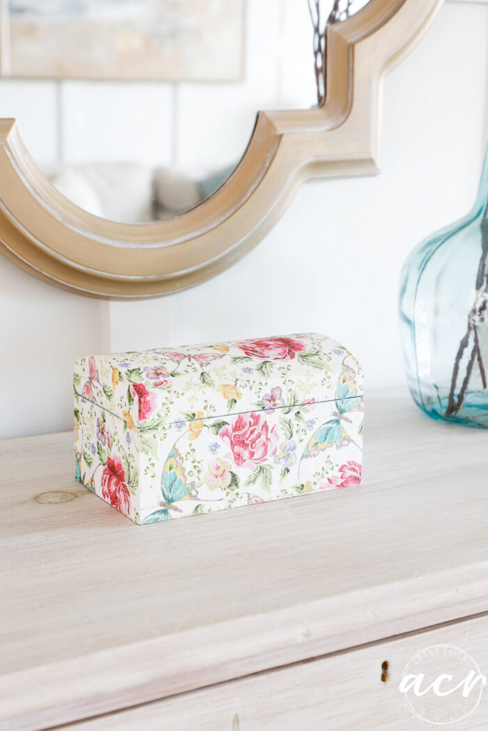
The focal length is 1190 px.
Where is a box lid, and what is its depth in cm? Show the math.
Position in the image: (219, 379)
Edges: (76, 390), (359, 368)
Apparent span = √((359 - 76)² + (390 - 368)²) = 284 px
Real span ≈ 23.9 cm
Distance = focal length × real span / apparent span = 1190 × 23.9 / 284 = 100.1 cm
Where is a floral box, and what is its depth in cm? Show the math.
Position in the image: (219, 425)
Edges: (76, 441), (361, 408)
Apparent span = √((361 - 76)² + (441 - 408)²) = 287 px
Real span ≈ 24.1 cm
Distance = focal length × real span / apparent span = 1190 × 24.1 / 287 = 99.9 cm
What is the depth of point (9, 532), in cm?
94.5
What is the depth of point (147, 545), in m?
0.93
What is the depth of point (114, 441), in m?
0.99
